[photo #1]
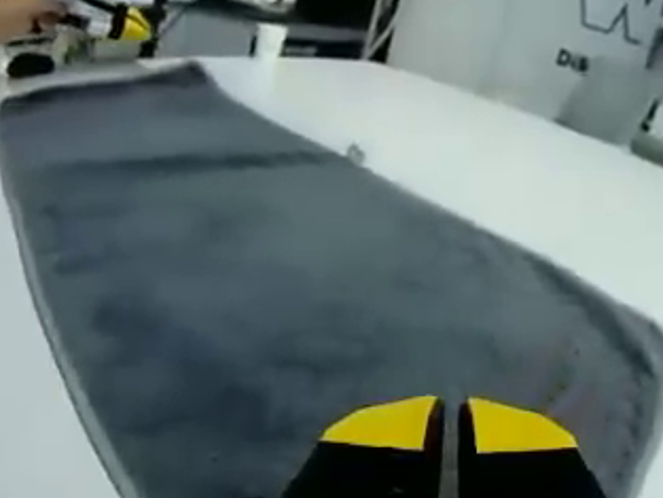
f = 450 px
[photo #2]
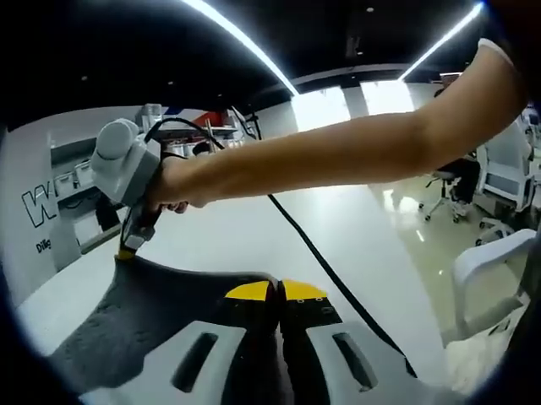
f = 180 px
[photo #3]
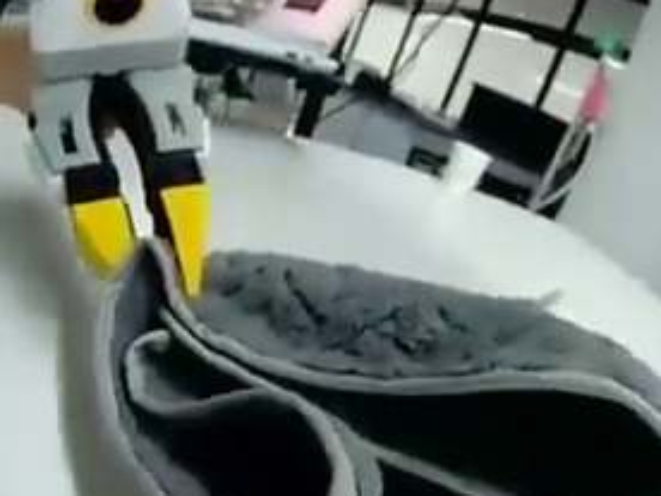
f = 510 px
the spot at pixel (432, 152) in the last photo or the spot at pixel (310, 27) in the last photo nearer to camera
the spot at pixel (310, 27) in the last photo
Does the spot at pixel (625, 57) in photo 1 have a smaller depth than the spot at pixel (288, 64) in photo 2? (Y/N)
Y
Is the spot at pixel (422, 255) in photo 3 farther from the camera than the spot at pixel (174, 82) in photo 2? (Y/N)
N
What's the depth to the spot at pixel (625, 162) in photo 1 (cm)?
~78.7 cm
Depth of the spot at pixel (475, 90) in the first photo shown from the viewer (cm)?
~266.3 cm
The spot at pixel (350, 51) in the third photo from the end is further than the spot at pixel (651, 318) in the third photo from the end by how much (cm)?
~256.8 cm
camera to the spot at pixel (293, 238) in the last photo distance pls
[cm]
~38.1 cm
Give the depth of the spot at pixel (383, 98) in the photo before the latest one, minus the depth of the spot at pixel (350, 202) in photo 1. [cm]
331.3 cm
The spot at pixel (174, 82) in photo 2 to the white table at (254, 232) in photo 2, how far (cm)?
~327.6 cm
